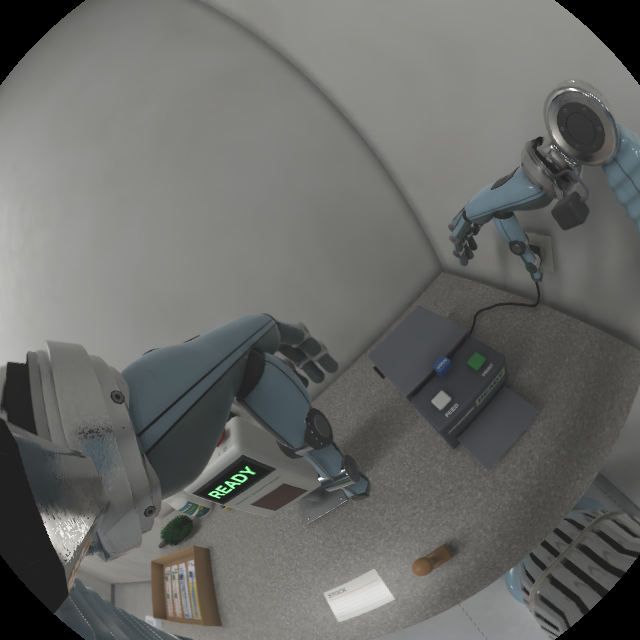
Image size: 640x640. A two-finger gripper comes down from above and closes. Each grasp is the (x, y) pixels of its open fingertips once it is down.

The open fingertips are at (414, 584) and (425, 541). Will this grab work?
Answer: Yes

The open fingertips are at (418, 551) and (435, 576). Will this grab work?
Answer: Yes

